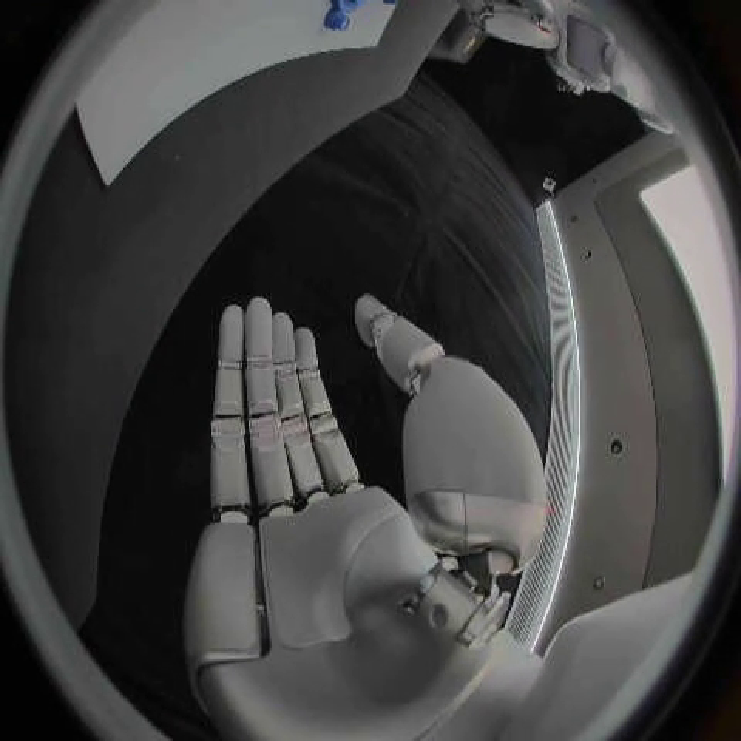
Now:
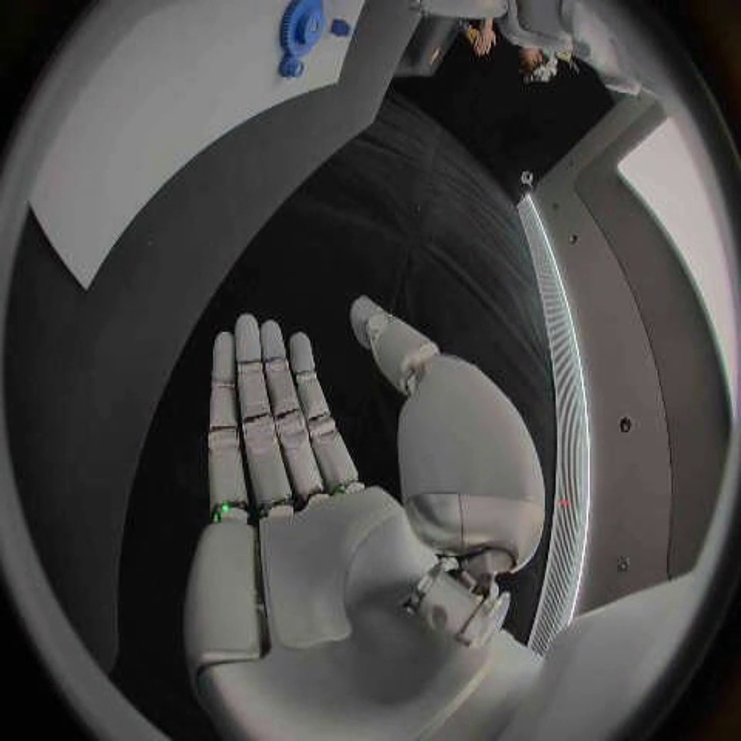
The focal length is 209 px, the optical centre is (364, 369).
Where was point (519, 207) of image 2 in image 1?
[538, 211]
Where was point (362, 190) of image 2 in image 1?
[382, 164]
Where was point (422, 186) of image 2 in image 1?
[443, 170]
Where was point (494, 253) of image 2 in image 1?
[508, 251]
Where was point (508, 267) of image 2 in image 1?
[520, 268]
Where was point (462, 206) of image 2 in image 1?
[481, 198]
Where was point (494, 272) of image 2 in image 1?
[506, 270]
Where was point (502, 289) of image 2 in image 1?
[512, 288]
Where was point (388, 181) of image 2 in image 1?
[409, 159]
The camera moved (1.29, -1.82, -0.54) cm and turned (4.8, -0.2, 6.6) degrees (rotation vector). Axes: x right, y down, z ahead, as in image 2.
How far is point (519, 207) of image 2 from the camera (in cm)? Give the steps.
Same point in image 1: (538, 211)
Lens distortion: too large to triangulate
Estimated depth ≈ 228.4 cm
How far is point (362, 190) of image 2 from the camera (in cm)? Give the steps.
Same point in image 1: (382, 164)
Lens distortion: too large to triangulate
Estimated depth ≈ 86.9 cm
